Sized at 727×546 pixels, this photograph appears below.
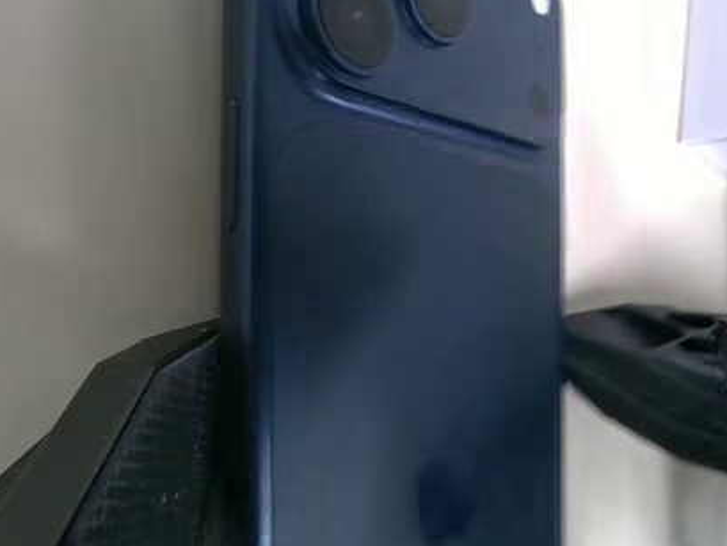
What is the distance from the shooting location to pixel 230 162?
91mm

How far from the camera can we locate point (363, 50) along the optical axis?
0.328ft

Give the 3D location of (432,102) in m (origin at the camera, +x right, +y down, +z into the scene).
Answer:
(0.011, -0.027, 0.112)

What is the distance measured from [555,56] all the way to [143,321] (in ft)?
0.316

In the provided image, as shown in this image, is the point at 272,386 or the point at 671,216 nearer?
the point at 272,386

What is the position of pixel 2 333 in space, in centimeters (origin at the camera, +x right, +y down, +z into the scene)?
(-4.4, 0.7, 8.8)

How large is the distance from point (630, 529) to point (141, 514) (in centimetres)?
13.8

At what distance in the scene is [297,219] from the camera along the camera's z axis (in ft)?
0.306

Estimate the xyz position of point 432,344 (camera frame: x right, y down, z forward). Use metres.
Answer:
(0.011, 0.011, 0.110)

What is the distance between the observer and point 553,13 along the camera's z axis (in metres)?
0.141

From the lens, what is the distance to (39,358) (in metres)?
0.091

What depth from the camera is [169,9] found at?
0.102 metres

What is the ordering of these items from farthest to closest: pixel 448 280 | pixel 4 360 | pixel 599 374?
pixel 599 374 → pixel 448 280 → pixel 4 360

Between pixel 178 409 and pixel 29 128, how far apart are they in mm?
41

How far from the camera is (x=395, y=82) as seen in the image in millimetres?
106

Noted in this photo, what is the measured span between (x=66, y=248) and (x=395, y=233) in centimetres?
4.5

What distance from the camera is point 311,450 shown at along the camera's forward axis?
9.2cm

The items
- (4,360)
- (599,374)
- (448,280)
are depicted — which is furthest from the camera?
(599,374)

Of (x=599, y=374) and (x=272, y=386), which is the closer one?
(x=272, y=386)

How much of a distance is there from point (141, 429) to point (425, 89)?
68mm

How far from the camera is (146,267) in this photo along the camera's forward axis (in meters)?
0.099
